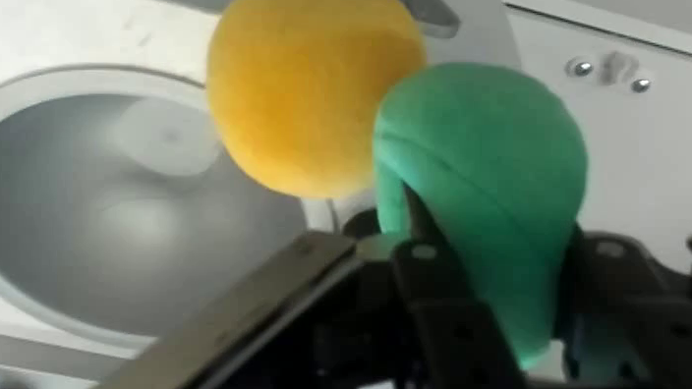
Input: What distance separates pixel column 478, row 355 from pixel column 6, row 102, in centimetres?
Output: 22.3 centimetres
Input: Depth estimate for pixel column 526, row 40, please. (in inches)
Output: Roughly 12.8 inches.
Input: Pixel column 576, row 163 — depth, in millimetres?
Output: The camera is 145 millimetres from pixel column 576, row 163.
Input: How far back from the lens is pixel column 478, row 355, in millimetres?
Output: Roughly 94 millimetres.
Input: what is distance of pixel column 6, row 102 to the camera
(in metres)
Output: I'd say 0.260 metres.
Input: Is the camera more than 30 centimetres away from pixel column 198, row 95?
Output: Nope
